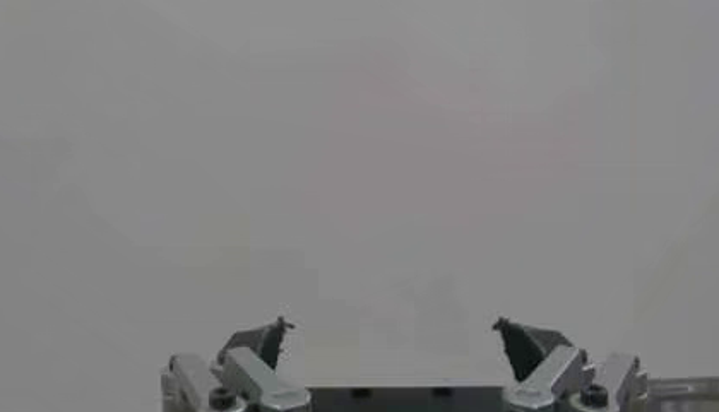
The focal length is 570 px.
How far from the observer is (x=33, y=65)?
64.4 cm

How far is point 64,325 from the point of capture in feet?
2.128

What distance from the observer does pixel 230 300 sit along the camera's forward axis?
0.671 meters

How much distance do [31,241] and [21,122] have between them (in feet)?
0.451

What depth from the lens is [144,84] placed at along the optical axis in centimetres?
66.1

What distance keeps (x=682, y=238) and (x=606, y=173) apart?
0.133m

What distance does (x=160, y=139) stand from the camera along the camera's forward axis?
0.664m

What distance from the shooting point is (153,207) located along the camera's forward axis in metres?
0.662

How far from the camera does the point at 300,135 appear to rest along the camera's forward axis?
2.252 ft

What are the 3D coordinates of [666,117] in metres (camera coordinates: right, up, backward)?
(0.416, 0.120, -0.755)

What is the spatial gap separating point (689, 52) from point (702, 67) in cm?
3.0

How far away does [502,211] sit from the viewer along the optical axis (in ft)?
2.360

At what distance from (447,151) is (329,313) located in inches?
9.80

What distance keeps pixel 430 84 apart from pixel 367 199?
0.545 feet

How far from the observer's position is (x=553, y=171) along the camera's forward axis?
73.2cm

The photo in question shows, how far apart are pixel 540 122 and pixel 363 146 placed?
0.234 m

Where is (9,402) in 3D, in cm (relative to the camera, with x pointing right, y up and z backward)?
(-39.8, -22.4, -63.9)

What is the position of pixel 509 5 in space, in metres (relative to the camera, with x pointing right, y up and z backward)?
(0.194, 0.259, -0.726)
